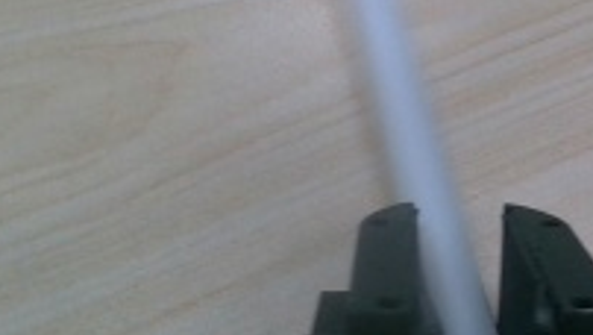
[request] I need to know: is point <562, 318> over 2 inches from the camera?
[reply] yep
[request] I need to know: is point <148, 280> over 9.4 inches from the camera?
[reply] nope
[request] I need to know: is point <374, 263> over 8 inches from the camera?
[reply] nope
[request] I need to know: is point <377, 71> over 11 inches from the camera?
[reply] nope
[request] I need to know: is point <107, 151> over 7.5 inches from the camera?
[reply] nope
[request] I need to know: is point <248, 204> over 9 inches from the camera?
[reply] nope
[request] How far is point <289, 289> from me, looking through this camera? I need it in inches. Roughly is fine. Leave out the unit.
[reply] 5
